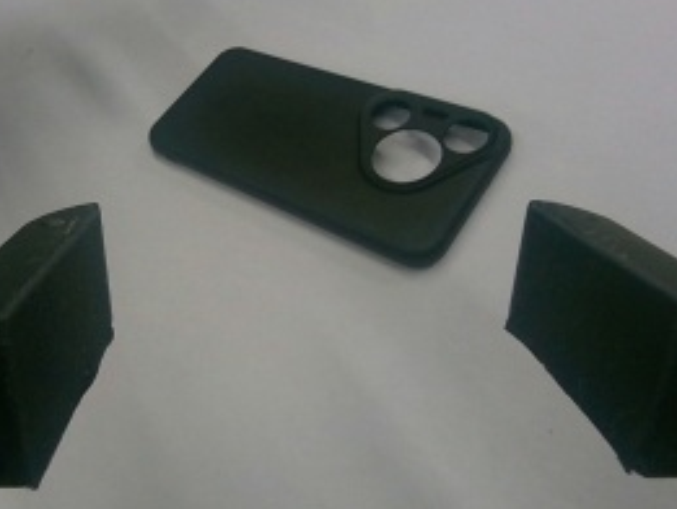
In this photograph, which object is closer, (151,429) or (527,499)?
(527,499)

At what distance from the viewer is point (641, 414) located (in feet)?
0.264

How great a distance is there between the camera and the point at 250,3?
340 mm

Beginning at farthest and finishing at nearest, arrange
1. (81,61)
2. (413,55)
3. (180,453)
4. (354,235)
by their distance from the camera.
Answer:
(81,61)
(413,55)
(354,235)
(180,453)

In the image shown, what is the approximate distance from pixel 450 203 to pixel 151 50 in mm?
219

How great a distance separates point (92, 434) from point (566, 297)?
18.5 cm

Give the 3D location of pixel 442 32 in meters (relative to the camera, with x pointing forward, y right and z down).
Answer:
(0.293, 0.052, -0.113)

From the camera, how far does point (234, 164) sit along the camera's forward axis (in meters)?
0.256

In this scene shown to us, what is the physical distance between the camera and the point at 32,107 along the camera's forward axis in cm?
32.7

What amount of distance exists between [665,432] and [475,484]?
0.111m

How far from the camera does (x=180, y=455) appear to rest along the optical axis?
0.652 ft

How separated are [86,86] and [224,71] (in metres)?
0.099

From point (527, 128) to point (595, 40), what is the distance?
2.39 inches

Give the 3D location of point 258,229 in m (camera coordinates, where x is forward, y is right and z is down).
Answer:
(0.246, -0.036, -0.011)

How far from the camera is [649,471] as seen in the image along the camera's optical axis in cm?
8.2

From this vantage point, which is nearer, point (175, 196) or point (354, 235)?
point (354, 235)

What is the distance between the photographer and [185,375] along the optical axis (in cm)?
21.5

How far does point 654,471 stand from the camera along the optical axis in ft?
0.268

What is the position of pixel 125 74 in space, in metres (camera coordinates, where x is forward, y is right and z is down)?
(0.326, -0.128, -0.109)

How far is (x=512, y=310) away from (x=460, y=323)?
0.098 m

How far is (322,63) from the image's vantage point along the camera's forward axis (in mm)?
297

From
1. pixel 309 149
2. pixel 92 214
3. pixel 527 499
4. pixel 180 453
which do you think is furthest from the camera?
pixel 309 149

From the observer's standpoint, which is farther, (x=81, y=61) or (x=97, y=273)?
(x=81, y=61)
